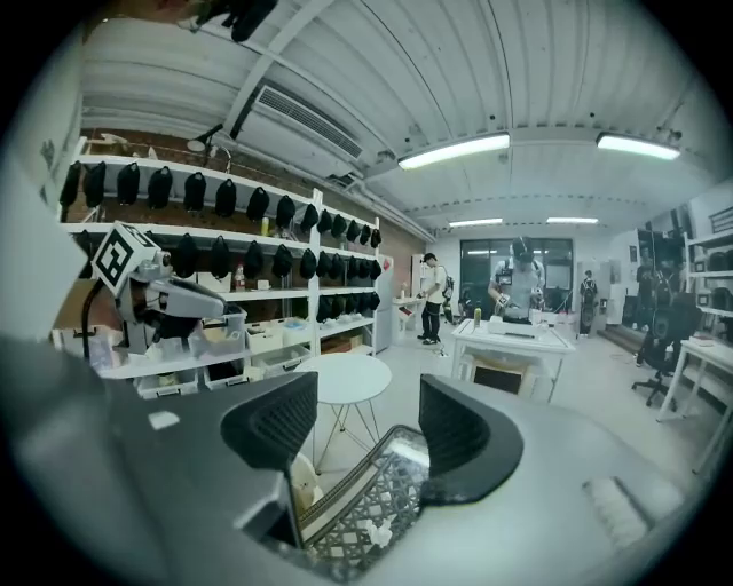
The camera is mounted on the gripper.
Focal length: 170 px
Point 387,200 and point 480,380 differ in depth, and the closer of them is point 480,380.
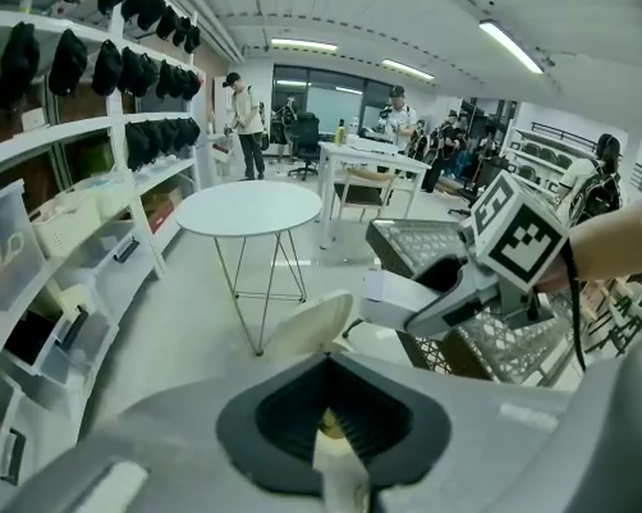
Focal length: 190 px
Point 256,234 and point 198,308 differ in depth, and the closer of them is point 256,234.
